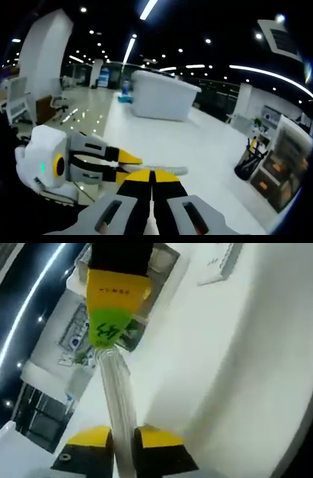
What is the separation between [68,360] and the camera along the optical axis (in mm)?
4963

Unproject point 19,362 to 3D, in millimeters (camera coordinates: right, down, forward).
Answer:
(-3892, 163, 4051)

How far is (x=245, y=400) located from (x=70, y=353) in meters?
5.512

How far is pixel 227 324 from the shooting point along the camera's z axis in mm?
156

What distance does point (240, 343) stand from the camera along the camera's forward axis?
0.130 metres

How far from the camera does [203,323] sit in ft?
0.647

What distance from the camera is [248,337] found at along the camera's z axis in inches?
4.94

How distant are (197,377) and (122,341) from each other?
30.9 centimetres

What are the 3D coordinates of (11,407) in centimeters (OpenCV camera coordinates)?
(-430.3, 158.9, 403.3)

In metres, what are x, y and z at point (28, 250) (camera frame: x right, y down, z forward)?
(-2.179, -1.920, 2.093)

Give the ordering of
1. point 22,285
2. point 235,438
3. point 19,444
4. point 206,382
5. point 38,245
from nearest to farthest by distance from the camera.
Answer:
point 235,438, point 206,382, point 19,444, point 38,245, point 22,285

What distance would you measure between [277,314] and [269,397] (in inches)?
2.26

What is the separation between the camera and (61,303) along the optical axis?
464.4 cm

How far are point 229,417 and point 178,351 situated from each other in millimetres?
128

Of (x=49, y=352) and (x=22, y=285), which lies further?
(x=49, y=352)

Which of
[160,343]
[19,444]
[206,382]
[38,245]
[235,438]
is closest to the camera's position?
[235,438]

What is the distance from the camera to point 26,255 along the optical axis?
83.35 inches

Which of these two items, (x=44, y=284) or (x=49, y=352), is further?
(x=49, y=352)

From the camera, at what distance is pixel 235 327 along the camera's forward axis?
0.471ft

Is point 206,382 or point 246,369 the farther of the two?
point 206,382

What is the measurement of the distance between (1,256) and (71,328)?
3.624 m

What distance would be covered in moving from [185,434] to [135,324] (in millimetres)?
351

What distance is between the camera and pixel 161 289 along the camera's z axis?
440 millimetres
